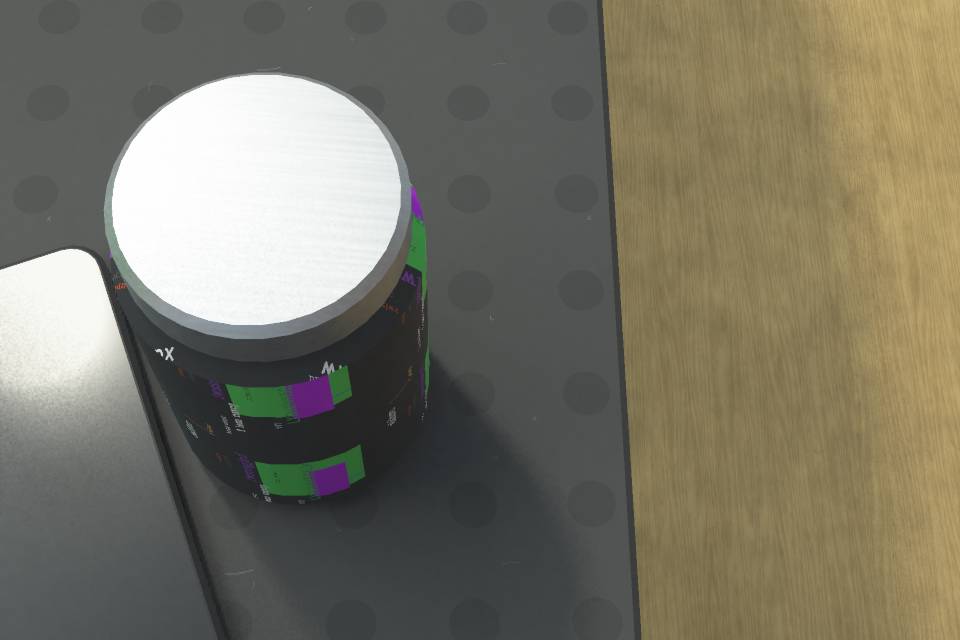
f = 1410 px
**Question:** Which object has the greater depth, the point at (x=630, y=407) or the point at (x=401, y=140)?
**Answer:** The point at (x=630, y=407) is further away.

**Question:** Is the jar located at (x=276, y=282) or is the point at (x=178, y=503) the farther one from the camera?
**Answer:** It would be the point at (x=178, y=503).

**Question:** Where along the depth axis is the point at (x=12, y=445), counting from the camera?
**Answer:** 35.7 centimeters from the camera.

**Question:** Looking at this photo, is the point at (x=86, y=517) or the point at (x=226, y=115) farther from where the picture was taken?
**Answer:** The point at (x=86, y=517) lies farther out.

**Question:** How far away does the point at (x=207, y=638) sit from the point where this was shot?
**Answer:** That's 33.8 centimeters.

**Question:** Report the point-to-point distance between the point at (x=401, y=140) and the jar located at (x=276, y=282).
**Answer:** Around 14.4 centimeters.

